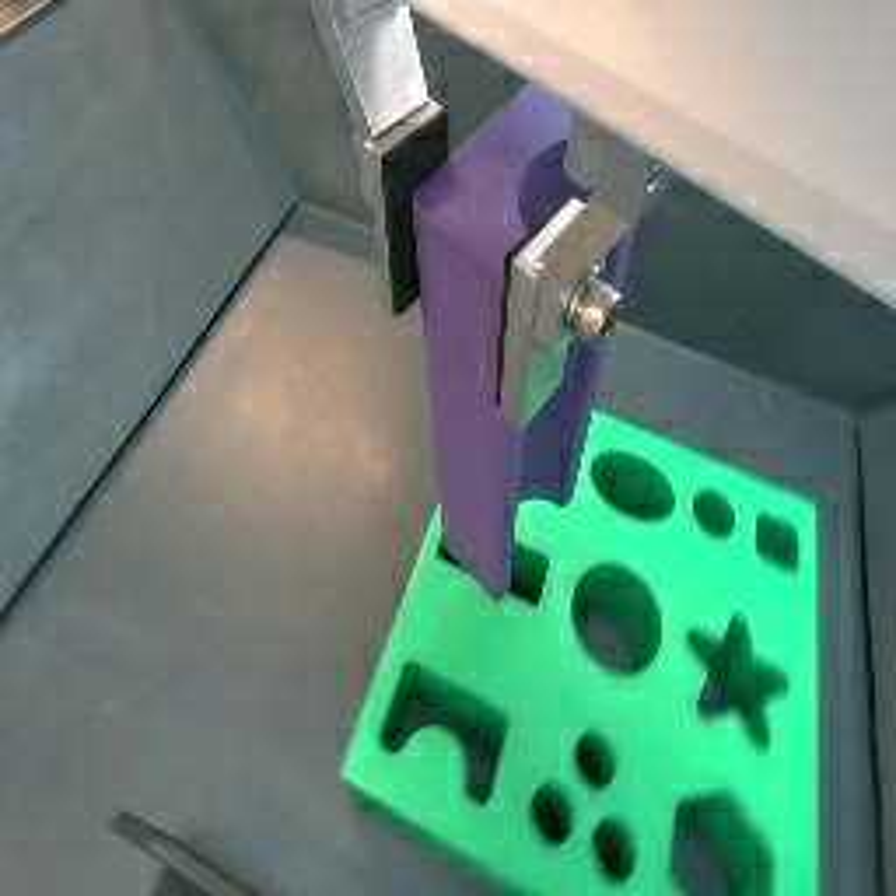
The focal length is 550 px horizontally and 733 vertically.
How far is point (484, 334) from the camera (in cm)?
13.9
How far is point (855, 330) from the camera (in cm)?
42.1
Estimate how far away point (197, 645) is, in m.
0.357
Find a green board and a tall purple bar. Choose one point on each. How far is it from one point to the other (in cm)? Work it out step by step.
Green board: at (638, 708), depth ≈ 29.6 cm
Tall purple bar: at (505, 183), depth ≈ 13.1 cm
Gap in the image plane ≈ 18.1 cm
Depth gap = 29.6 - 13.1 = 16.5 cm
Straight-line distance = √(gap in the image plane² + depth gap²) = √(18.1² + 16.5²) = 24.5 cm
